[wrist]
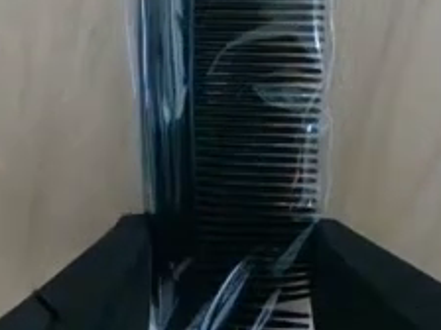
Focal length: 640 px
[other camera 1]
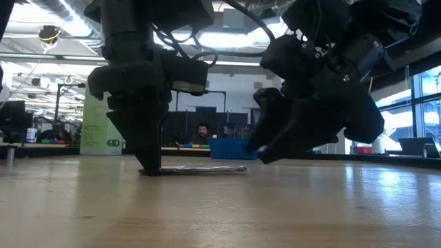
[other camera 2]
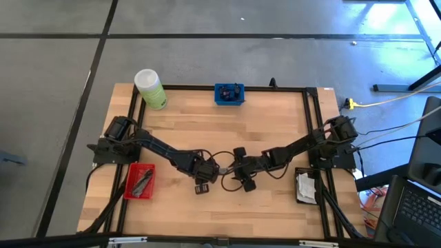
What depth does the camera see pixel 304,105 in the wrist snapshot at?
8.9 cm

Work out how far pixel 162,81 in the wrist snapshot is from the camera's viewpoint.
8.7 cm

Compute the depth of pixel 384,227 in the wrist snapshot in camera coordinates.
9.8 cm

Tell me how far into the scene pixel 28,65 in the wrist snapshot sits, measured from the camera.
9.0 cm

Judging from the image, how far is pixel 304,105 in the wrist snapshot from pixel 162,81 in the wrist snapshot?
2.0 cm

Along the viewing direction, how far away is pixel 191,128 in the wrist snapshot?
8.8 cm

